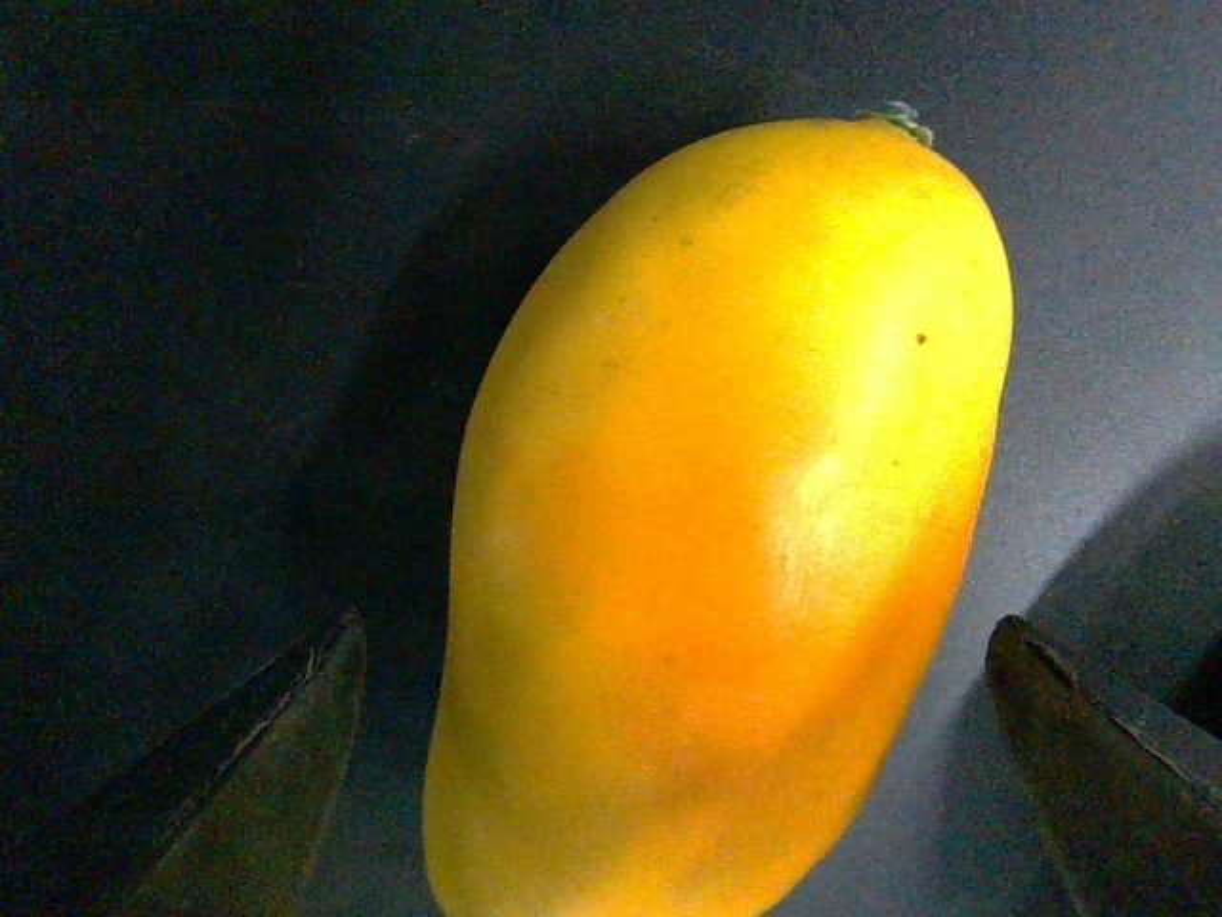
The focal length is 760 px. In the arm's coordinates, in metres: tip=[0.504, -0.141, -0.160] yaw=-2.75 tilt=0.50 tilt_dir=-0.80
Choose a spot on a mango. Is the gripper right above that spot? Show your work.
Mango: at (726, 518)
Spot straight below the gripper: (671, 638)
Offset right in the image ≈ 0.008 m
Offset up in the image ≈ 0.019 m
Image right, in the arm's axes = (cos(yaw), sin(yaw)) = (cos(-2.75), sin(-2.75)) = (-0.924, -0.382)
Image up, in the arm's axes = (-sin(yaw), cos(yaw)) = (0.382, -0.924)
Move = offset right × image right + offset up × image up = 0.008 × (-0.924, -0.382) + 0.019 × (0.382, -0.924) = (0.000, -0.021) m
Goal = tip + move = (0.504, -0.141) + (0.000, -0.021) = (0.504, -0.162) m
Distance to move = √(0.000² + (-0.021)²) = 0.021 m
Lined up (within 0.02 m)? 0.021 ≥ 0.02, so no
